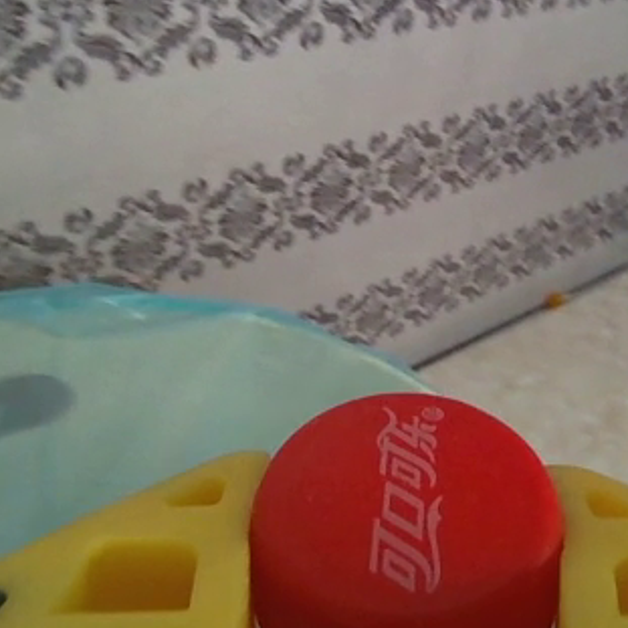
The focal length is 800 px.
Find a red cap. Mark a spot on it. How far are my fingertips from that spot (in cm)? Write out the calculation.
Where the fingertips would meet: at (405, 510), depth ≈ 9.4 cm
Red cap: at (406, 548), depth ≈ 6.9 cm
Forward = object depth - fingertip depth = 6.9 - 9.4 = -2.5 cm
Right of the fingertips ≈ 0.0 cm
Down from the fingertips ≈ -0.6 cm
Distance = √(forward² + right² + down²) = √((-2.5)² + 0.0² + (-0.6)²) = 2.6 cm
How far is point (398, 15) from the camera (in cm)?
42.4
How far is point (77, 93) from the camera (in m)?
0.332
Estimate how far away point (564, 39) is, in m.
0.532
